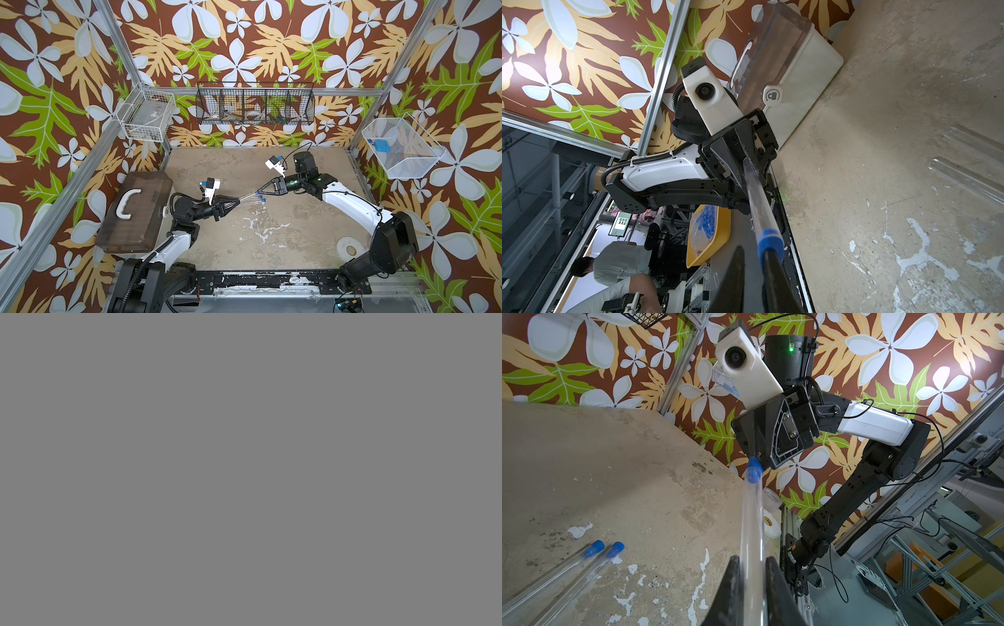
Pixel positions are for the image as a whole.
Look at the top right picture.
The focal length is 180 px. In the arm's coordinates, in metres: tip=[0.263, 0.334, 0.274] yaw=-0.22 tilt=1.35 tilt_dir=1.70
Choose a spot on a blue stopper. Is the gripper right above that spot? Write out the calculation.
Blue stopper: pixel (769, 239)
Where the gripper would land: (943, 289)
Offset right in the image ≈ 0.010 m (measured parallel to the ground, though from here the point appears left of the landing spot)
Offset up in the image ≈ 0.006 m
Image right, in the arm's axes = (cos(yaw), sin(yaw)) = (cos(-0.22), sin(-0.22)) = (0.976, -0.218)
Image up, in the arm's axes = (-sin(yaw), cos(yaw)) = (0.218, 0.976)
Move = offset right × image right + offset up × image up = 0.010 × (0.976, -0.218) + 0.006 × (0.218, 0.976) = (0.011, 0.004) m
Target = tip + move = (0.263, 0.334) + (0.011, 0.004) = (0.274, 0.338) m
Distance to move = √(0.011² + 0.004²) = 0.012 m
Lined up (within 0.02 m)? 0.012 < 0.02, so yes
